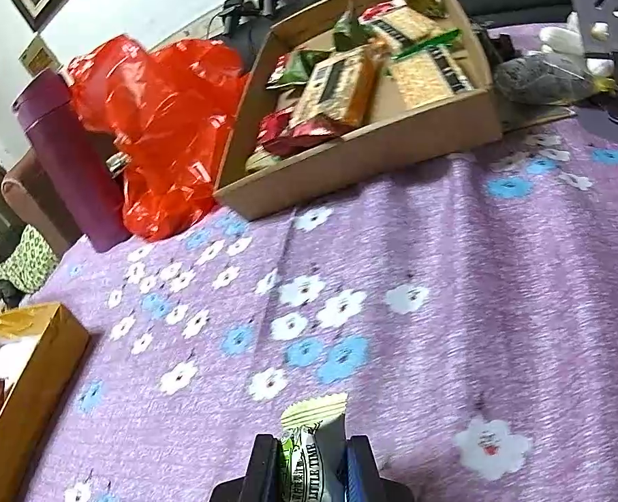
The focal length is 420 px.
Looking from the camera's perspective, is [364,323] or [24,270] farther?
[24,270]

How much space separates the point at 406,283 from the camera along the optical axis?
0.20 meters

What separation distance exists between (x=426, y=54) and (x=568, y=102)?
0.12 m

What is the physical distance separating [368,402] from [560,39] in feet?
1.01

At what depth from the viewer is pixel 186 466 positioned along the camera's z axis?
178mm

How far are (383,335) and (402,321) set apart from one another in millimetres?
12

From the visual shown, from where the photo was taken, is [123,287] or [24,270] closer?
[123,287]

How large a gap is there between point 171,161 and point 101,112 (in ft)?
0.35

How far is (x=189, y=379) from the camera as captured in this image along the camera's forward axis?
225 millimetres

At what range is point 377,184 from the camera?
10.46 inches

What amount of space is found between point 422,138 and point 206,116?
0.664 feet

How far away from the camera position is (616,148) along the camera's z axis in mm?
210

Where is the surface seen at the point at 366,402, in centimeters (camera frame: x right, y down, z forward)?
(2.4, 6.2, 16.4)

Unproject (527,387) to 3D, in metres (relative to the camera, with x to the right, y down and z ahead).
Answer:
(0.081, 0.046, 0.133)

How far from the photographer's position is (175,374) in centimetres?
23.4

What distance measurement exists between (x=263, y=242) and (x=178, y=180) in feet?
0.48

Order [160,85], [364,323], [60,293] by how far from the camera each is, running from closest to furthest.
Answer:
[364,323]
[160,85]
[60,293]

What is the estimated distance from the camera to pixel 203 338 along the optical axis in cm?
24.6

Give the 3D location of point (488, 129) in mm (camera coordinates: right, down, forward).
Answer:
(104, -76, 227)

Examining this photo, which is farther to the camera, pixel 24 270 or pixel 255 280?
pixel 24 270

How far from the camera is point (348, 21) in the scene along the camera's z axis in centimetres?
34.7

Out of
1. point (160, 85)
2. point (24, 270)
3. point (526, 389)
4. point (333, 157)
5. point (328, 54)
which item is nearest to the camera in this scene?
point (526, 389)

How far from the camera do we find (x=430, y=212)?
0.764 feet
